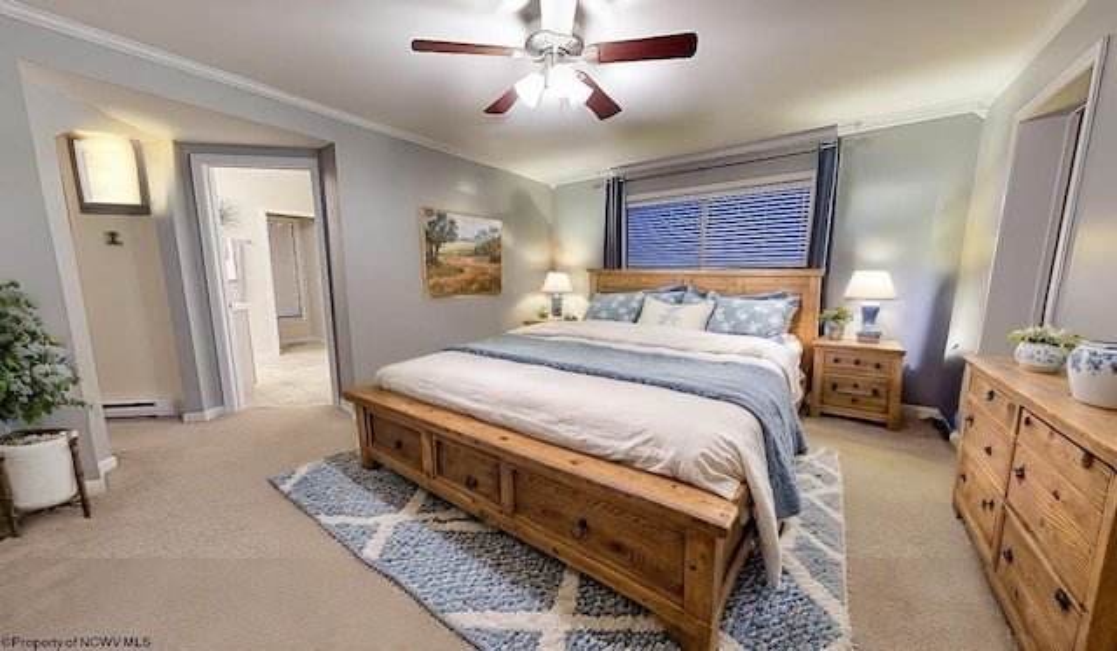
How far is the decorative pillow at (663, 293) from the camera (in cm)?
371.2
